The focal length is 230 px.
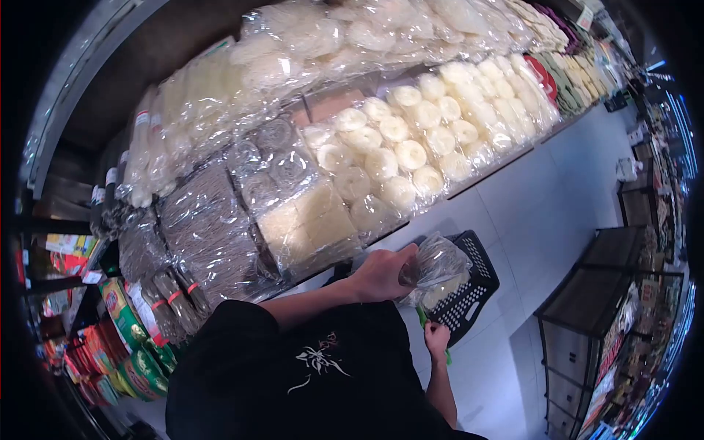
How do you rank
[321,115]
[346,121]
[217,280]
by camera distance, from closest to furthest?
1. [217,280]
2. [346,121]
3. [321,115]

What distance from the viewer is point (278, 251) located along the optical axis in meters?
0.562

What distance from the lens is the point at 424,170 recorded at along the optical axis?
633 millimetres

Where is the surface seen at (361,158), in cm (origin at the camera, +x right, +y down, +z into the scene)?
(0.4, -19.4, 61.4)

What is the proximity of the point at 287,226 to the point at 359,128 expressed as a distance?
35.4 centimetres

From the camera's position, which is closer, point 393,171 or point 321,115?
point 393,171

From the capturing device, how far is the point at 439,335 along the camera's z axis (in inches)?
23.62

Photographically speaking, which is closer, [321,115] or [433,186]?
[433,186]

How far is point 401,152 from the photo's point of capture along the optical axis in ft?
2.074

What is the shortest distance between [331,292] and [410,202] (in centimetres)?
37.6

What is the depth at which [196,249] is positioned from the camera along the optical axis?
49.2cm

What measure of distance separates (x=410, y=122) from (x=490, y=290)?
95.1 centimetres

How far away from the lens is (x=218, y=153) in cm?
51.6

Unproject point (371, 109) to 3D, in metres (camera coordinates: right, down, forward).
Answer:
(0.035, -0.370, 0.635)

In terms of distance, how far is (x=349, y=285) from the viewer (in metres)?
0.357

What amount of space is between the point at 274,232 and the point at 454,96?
2.351 feet

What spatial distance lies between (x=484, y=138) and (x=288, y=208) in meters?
0.637

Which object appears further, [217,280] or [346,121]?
[346,121]

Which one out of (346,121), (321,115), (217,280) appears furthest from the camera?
(321,115)

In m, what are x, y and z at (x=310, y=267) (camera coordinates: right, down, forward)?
(-0.146, 0.114, 0.641)

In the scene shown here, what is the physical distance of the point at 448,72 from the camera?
60.3cm

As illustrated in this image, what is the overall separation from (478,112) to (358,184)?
48.1 cm

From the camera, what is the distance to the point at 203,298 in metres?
0.543
